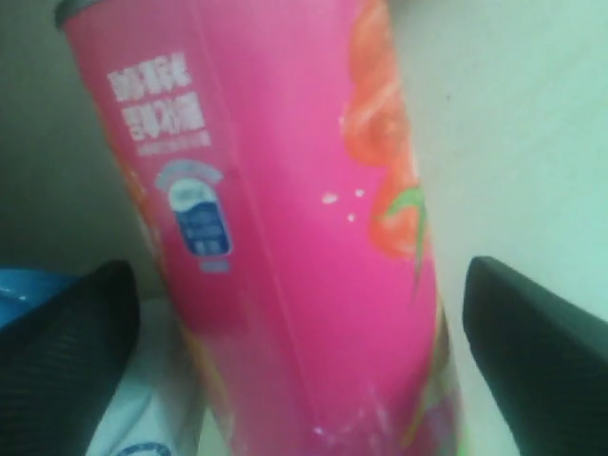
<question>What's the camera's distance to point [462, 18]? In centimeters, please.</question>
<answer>roughly 13.6 cm</answer>
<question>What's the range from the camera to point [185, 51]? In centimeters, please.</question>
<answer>roughly 7.3 cm</answer>
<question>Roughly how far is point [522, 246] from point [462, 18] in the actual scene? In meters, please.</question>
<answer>roughly 0.075 m</answer>
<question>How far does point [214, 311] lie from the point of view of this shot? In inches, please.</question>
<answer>roughly 3.6 in</answer>
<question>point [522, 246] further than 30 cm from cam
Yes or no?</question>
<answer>no</answer>
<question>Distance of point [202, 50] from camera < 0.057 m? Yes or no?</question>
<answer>no</answer>
